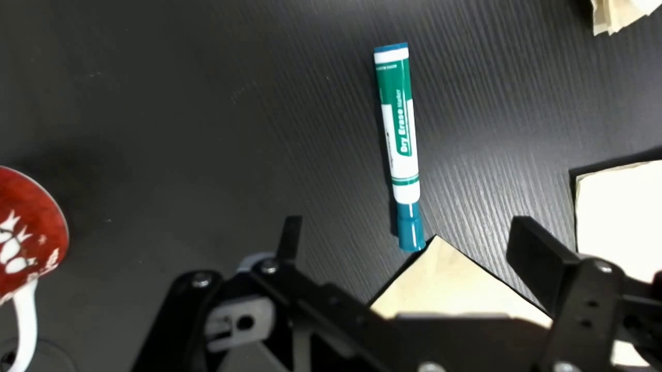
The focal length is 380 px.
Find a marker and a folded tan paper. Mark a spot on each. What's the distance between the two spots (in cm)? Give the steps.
Marker: pixel (403, 154), depth ≈ 23.4 cm
Folded tan paper: pixel (450, 290), depth ≈ 28.4 cm
Offset in the image plane ≈ 10.7 cm
Depth offset = 28.4 - 23.4 = 5.0 cm
Straight-line distance = √(offset in the image plane² + depth offset²) = √(10.7² + 5.0²) = 11.8 cm
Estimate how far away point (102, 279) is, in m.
0.28
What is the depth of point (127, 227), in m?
0.27
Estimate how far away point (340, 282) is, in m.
0.28
